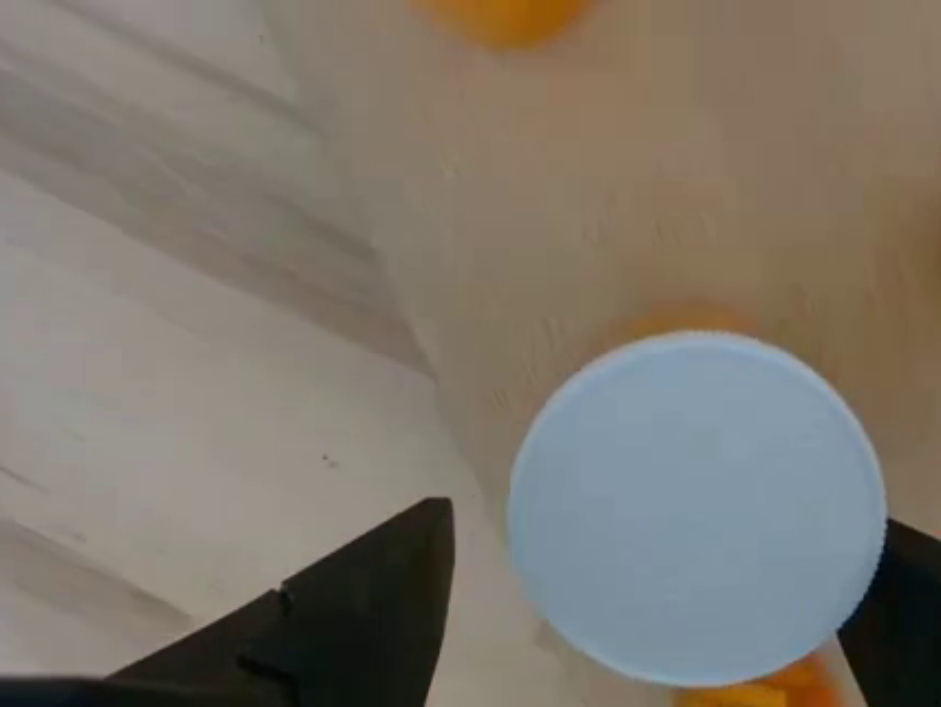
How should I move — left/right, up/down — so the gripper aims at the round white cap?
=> To center the round white cap on the tool axis, the gripper moves 3 mm right and 16 mm up.
